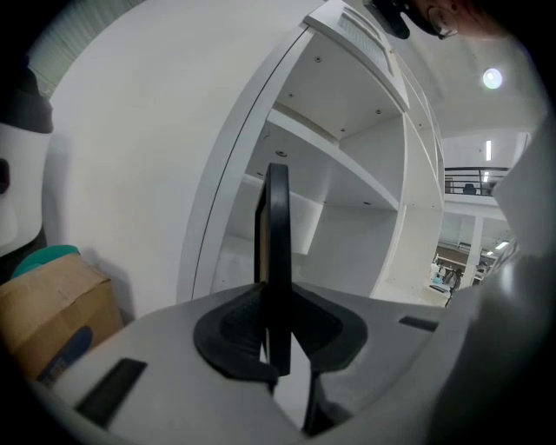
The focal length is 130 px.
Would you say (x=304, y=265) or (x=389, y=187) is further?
(x=304, y=265)

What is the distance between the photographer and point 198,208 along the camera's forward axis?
0.091 metres

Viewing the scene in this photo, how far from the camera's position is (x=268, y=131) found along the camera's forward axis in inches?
4.39

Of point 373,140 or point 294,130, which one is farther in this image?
point 373,140

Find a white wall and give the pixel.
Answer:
[157, 156]

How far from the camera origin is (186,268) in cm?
9.4

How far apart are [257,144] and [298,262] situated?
1.149 feet

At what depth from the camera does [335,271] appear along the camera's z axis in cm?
28.2

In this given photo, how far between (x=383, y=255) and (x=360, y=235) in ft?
0.220

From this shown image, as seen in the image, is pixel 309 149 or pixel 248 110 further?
pixel 309 149

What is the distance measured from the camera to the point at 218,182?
9.4 cm

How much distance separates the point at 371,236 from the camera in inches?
8.95

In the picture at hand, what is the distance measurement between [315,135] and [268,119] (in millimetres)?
49

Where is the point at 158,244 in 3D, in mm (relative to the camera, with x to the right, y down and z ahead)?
(-265, 52, 229)

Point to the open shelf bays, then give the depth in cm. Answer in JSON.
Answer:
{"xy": [347, 112], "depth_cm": 26.5}

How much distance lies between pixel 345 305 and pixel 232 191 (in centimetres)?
11.2

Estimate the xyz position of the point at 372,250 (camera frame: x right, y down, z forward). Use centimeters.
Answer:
(18.1, 5.7, 21.7)

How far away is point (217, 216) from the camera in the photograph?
9.9cm

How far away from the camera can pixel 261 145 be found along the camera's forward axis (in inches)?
5.62
